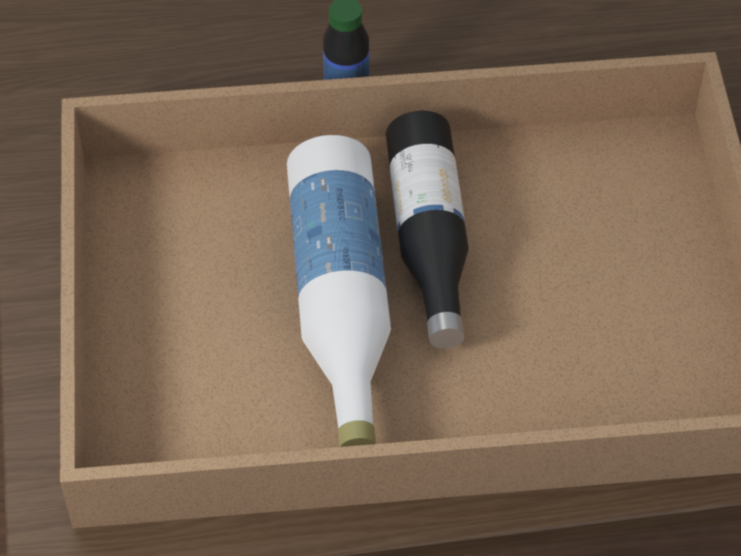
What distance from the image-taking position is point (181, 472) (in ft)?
4.92

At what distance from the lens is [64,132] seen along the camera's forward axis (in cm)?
170.6

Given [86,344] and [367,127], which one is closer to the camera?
[86,344]

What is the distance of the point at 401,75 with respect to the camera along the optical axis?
68.66 inches

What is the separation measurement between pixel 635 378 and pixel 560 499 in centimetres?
13.6

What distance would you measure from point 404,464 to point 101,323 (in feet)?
1.05

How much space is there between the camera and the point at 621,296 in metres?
1.69

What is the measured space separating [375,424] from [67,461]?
10.44 inches

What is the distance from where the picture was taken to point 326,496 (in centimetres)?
155.1

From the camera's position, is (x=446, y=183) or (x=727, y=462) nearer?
(x=727, y=462)

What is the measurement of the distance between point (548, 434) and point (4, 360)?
1.576ft

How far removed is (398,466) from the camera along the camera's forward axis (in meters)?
1.52

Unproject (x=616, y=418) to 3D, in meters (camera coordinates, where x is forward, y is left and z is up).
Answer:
(1.612, -0.207, -0.118)

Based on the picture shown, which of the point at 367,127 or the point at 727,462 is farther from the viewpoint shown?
the point at 367,127

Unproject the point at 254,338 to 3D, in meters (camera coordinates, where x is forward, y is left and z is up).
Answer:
(1.661, 0.101, -0.053)

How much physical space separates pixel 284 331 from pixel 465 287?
0.17m

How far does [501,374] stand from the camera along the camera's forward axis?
1638 mm

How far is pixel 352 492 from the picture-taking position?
1550mm

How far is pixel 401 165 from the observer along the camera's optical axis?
1.71 metres

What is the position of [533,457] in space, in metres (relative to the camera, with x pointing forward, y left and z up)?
(1.532, -0.131, -0.144)

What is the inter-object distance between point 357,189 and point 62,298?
0.27 meters
